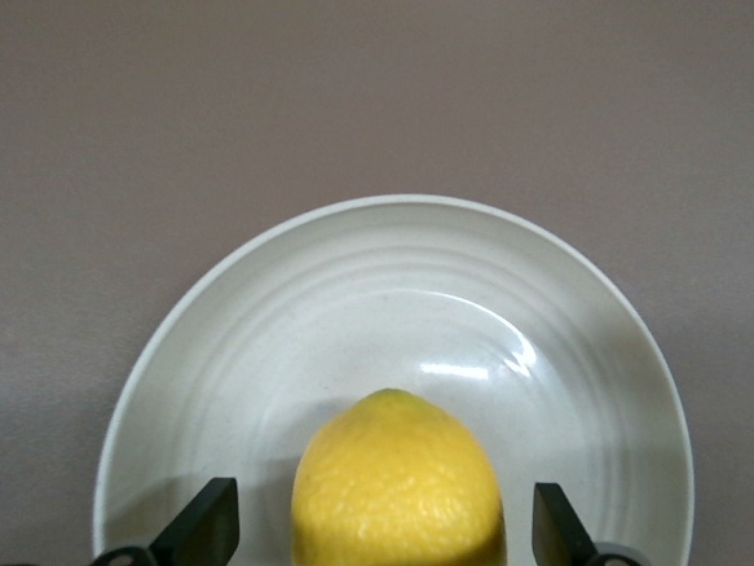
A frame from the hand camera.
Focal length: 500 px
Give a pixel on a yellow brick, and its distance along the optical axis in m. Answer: not in view
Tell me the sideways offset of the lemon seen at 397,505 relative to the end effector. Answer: 0.006 m right
